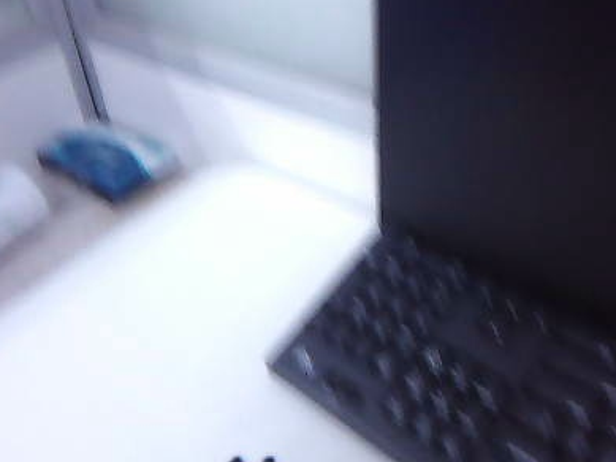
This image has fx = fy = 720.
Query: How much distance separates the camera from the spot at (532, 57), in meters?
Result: Looking through the camera, the spot at (532, 57) is about 0.350 m away.
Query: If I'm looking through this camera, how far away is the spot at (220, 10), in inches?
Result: The range from the camera to the spot at (220, 10) is 24.4 in.
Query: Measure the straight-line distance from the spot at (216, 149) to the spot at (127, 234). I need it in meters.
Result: The spot at (127, 234) lies at a distance from the spot at (216, 149) of about 0.147 m.
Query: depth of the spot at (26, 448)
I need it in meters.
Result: Relative to the camera, the spot at (26, 448) sits at a depth of 0.468 m.
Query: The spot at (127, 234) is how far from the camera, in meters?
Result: The depth of the spot at (127, 234) is 0.620 m.
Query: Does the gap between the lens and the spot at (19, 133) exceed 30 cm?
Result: yes
